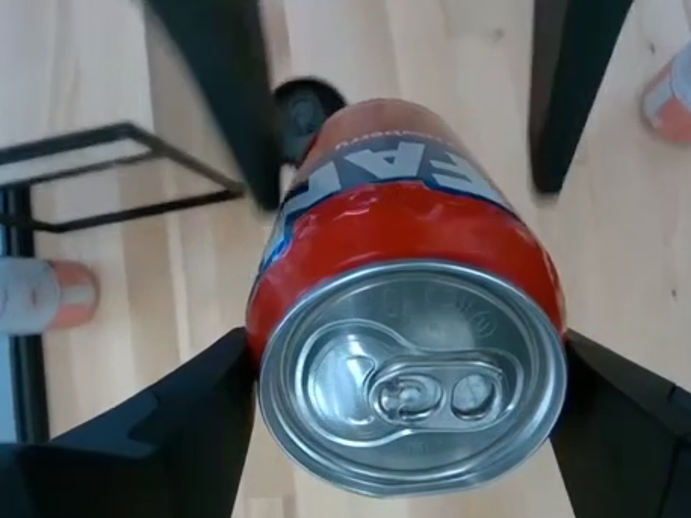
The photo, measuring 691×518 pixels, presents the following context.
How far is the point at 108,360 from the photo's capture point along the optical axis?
0.461 m

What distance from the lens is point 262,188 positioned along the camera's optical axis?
13.2 centimetres

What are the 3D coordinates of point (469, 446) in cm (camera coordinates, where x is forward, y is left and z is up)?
(8.7, -2.2, -3.4)

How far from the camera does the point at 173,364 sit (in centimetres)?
45.0

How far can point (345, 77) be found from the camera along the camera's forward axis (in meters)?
0.444

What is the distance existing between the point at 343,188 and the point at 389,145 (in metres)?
0.021

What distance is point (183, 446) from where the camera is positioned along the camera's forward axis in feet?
0.215

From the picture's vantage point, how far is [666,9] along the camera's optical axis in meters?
0.402

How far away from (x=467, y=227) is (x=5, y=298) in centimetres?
38.9

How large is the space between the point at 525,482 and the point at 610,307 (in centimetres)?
15.6

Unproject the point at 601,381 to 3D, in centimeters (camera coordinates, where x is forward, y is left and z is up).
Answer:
(7.8, -4.1, -2.0)

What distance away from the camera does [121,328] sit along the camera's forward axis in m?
0.462

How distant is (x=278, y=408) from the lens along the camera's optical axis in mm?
87

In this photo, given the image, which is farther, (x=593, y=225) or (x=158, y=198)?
(x=158, y=198)

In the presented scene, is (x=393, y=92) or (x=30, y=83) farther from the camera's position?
(x=393, y=92)

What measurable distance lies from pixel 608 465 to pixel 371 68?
1.379ft

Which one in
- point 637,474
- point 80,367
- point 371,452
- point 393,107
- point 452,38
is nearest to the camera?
point 637,474

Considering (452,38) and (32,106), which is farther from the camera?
(452,38)

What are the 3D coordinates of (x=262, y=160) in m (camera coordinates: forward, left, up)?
(0.128, 0.022, 0.026)

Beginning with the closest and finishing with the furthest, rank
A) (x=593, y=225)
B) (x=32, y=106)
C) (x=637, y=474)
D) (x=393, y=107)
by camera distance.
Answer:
(x=637, y=474) → (x=393, y=107) → (x=32, y=106) → (x=593, y=225)

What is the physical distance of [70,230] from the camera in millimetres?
479

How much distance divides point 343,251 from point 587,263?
14.56 inches

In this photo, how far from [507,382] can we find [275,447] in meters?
0.380
